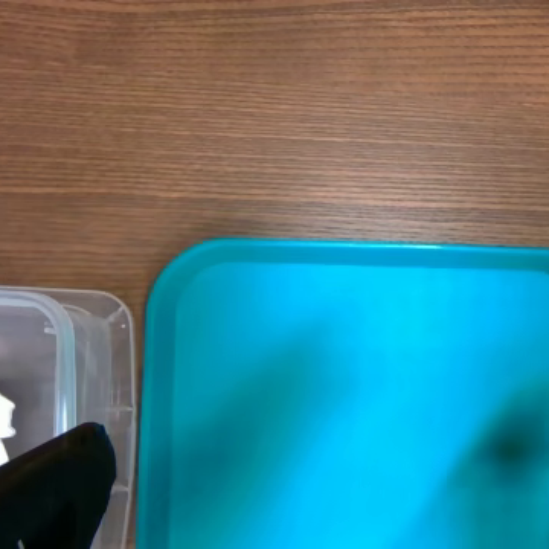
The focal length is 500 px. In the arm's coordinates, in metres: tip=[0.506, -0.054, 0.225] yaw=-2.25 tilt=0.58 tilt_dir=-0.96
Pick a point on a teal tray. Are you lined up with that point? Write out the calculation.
Teal tray: pixel (374, 375)
Spot straight below the gripper: (286, 361)
Gap right in the image ≈ 0.057 m
Gap up in the image ≈ -0.009 m
Image right, in the arm's axes = (cos(yaw), sin(yaw)) = (cos(-2.25), sin(-2.25)) = (-0.628, -0.778)
Image up, in the arm's axes = (-sin(yaw), cos(yaw)) = (0.778, -0.628)
Move = gap right × image right + gap up × image up = 0.057 × (-0.628, -0.778) + (-0.009) × (0.778, -0.628) = (-0.043, -0.039) m
Goal = tip + move = (0.506, -0.054) + (-0.043, -0.039) = (0.463, -0.093) m
Length of the move = √((-0.043)² + (-0.039)²) = 0.058 m
Lined up (within 0.02 m)? 0.058 ≥ 0.02, so no
